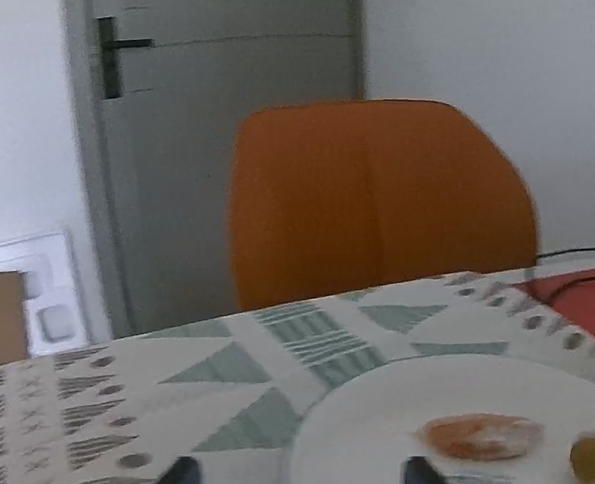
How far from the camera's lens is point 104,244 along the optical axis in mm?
1618

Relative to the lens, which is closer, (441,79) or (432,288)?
(432,288)

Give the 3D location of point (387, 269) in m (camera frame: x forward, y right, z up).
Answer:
(0.821, 0.130, -0.038)

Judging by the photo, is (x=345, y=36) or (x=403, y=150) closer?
(x=403, y=150)

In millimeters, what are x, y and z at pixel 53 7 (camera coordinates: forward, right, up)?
(1399, -672, 682)

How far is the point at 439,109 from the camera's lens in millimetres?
863

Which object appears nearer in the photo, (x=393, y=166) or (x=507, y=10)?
(x=393, y=166)

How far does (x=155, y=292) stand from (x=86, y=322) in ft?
0.769

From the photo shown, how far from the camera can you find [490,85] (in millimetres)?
1239

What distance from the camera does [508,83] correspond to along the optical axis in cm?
118.1

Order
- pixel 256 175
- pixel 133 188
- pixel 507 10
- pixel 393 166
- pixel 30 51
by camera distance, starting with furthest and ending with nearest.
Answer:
pixel 133 188, pixel 30 51, pixel 507 10, pixel 393 166, pixel 256 175

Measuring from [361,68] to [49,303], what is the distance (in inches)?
47.38

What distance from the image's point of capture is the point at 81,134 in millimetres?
1512

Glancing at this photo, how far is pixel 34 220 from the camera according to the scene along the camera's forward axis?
1.533m

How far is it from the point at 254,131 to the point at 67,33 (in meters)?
0.994

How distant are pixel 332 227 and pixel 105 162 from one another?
1011mm

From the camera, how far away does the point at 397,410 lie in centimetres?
32.3

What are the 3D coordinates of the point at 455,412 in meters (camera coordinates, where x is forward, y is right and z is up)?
(0.326, 0.097, -0.102)

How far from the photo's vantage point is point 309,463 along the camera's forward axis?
268mm

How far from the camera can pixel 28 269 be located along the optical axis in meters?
1.535

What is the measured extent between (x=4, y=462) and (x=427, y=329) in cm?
34.1

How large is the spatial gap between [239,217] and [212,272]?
108.8 centimetres

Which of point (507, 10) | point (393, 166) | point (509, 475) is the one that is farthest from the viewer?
point (507, 10)
